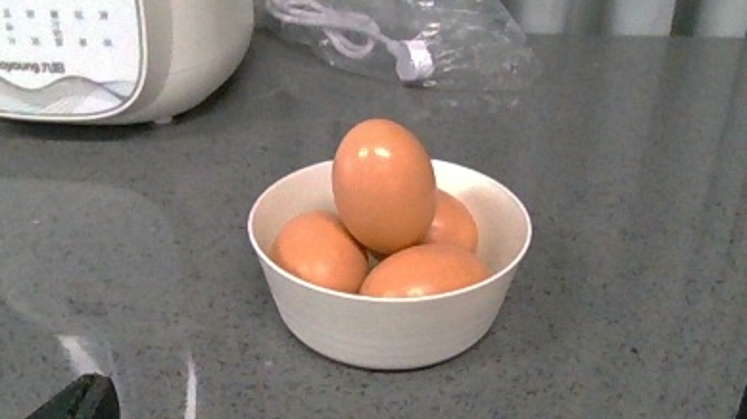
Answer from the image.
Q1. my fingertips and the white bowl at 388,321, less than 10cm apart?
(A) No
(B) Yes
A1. A

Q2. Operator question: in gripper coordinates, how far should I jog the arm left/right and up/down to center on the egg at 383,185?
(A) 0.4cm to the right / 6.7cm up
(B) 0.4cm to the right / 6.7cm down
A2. B

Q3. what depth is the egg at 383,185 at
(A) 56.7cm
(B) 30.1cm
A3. B

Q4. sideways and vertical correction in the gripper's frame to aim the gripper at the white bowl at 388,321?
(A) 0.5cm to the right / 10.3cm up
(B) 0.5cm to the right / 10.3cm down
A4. B

